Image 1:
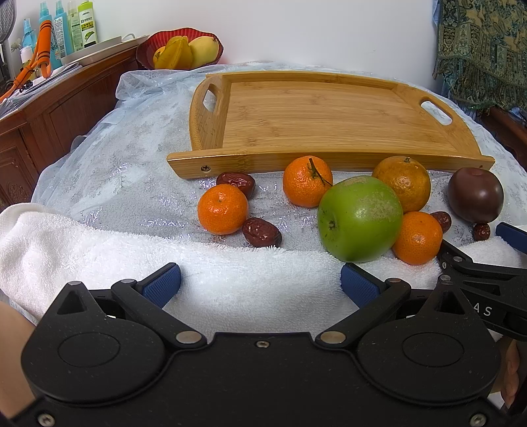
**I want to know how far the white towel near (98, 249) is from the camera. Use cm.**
15.5 centimetres.

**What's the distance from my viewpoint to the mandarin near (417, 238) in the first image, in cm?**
14.7 centimetres.

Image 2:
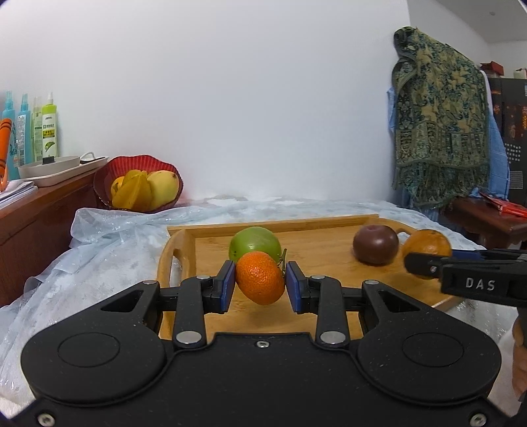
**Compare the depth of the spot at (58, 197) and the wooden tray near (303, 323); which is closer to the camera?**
The wooden tray near (303, 323).

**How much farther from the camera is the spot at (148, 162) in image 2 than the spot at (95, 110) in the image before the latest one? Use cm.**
22.1 centimetres.

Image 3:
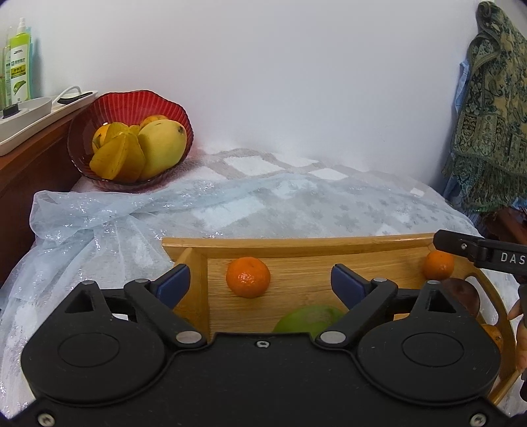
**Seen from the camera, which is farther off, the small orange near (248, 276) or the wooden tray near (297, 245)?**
The wooden tray.

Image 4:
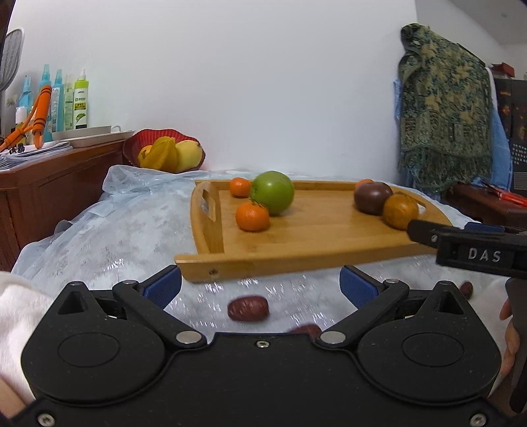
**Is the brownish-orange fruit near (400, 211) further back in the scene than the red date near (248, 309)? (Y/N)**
Y.

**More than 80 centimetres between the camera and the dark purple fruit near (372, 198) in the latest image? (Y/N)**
N.

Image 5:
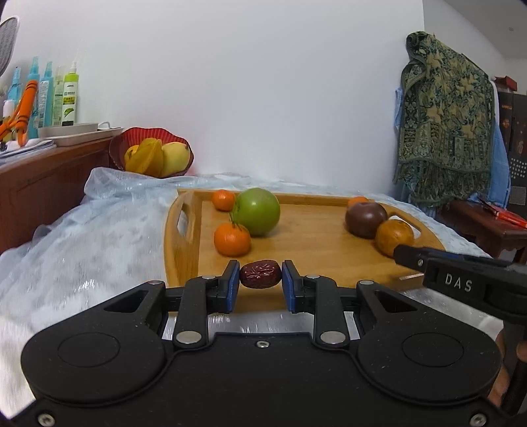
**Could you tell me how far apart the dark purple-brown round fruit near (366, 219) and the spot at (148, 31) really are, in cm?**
79.1 centimetres.

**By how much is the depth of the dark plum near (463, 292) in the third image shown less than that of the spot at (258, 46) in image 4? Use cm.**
48.9 centimetres.

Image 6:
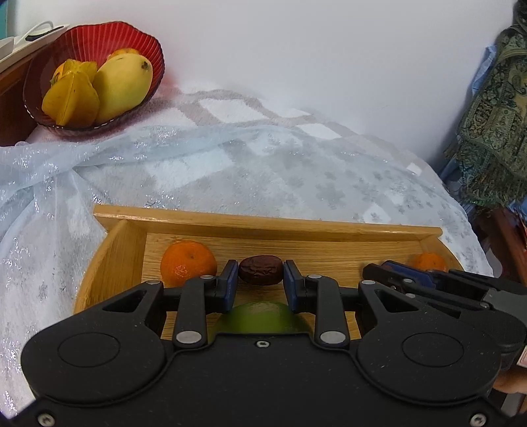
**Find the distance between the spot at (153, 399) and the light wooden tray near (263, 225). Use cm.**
16.2 centimetres.

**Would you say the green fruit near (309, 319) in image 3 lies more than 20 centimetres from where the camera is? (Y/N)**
N.

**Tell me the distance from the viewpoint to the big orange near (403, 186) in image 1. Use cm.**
16.5 centimetres.

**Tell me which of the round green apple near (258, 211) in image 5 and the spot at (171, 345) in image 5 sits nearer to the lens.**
The spot at (171, 345) in image 5.

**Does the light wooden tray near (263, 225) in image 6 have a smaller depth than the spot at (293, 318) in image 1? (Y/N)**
N.

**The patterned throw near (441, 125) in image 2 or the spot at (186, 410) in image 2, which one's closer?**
The spot at (186, 410) in image 2.

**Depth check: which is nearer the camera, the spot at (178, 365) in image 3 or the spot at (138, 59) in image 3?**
The spot at (178, 365) in image 3.

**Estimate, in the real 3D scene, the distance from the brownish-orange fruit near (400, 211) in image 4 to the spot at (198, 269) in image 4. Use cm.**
26.5 centimetres.

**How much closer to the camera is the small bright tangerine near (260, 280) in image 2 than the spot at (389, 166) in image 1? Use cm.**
3.0 centimetres.

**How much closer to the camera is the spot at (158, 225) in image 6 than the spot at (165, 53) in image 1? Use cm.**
25.7 centimetres.

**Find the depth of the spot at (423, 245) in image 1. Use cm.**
14.5 centimetres.

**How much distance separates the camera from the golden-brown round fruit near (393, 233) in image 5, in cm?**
28.0 centimetres.

